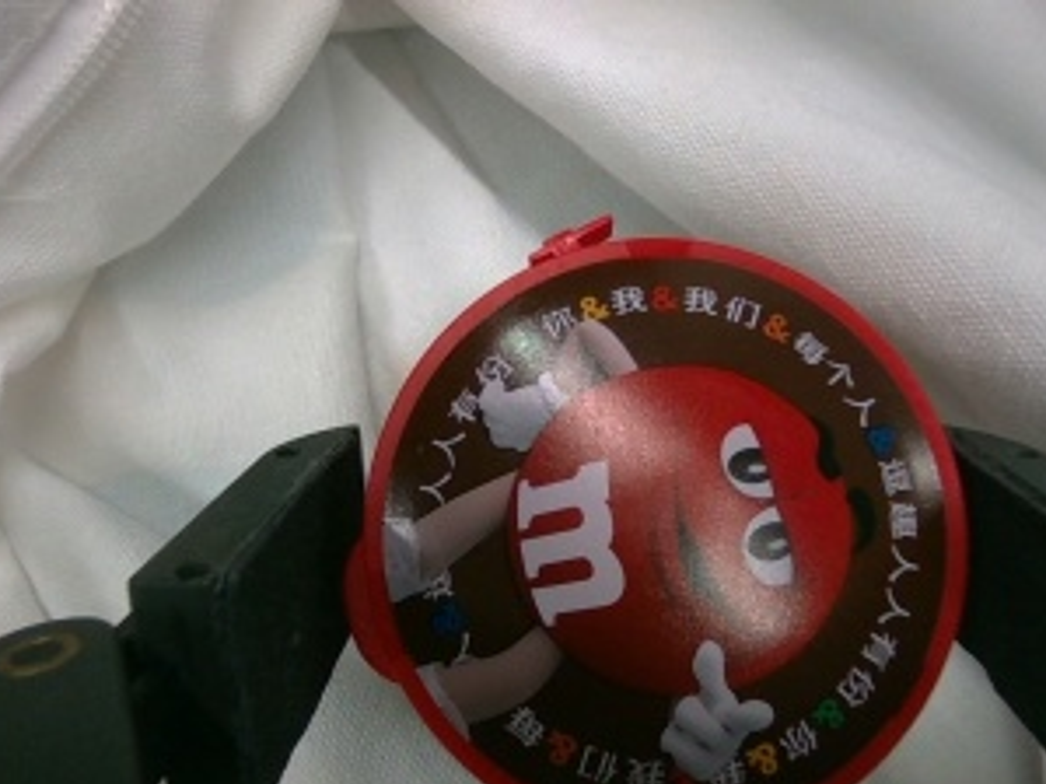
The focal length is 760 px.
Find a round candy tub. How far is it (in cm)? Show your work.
Location: (662, 579)
Edges: (450, 326), (880, 757)
Apparent span = sqrt((880 - 450)^2 + (757 - 326)^2) = 609 px
Physical span: about 6.3 cm
Depth = focal length * physical span / apparent span = 760 * 6.3 / 609 = 7.9 cm
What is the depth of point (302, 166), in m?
0.152
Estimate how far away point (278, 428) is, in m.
0.136
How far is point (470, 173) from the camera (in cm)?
16.1
